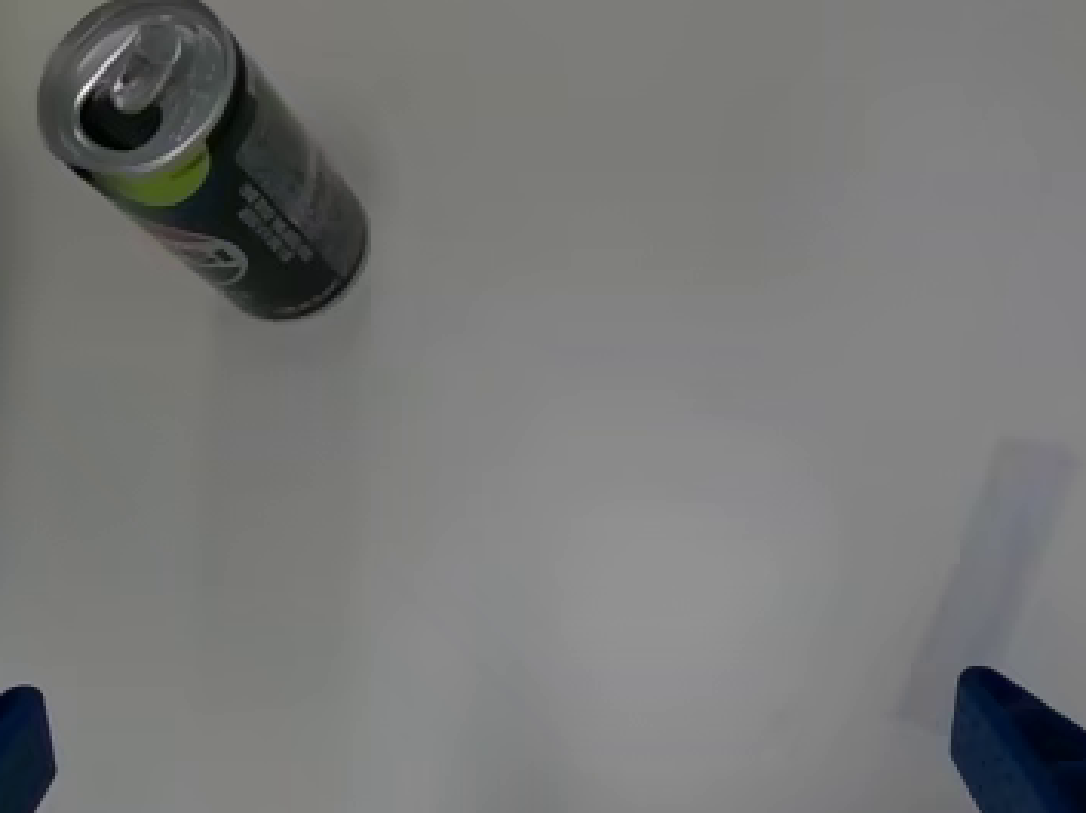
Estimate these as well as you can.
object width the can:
5 centimeters
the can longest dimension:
11 centimeters
